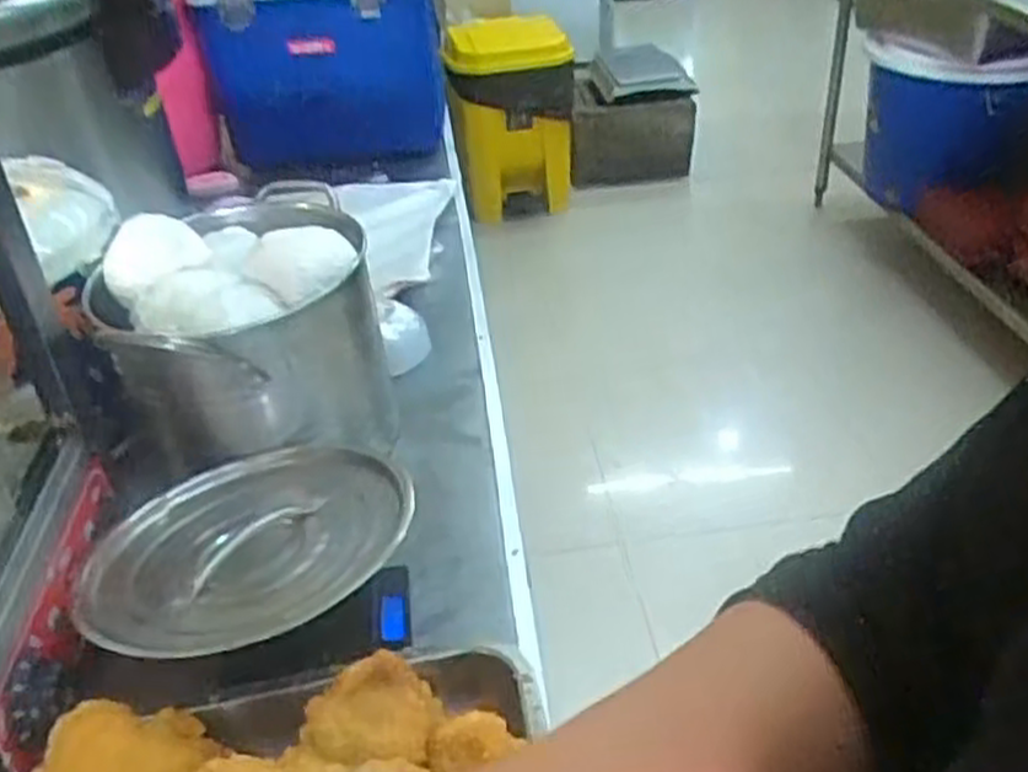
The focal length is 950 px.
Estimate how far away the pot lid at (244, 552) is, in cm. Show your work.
Edge pixels: (72, 610), (415, 496)
Physical size ≈ 24.1 cm
Size in the image = √((415 − 72)² + (610 − 496)²) = 361 px
Depth = focal length × physical size / size in the image = 950 × 24.1 / 361 = 63.4 cm
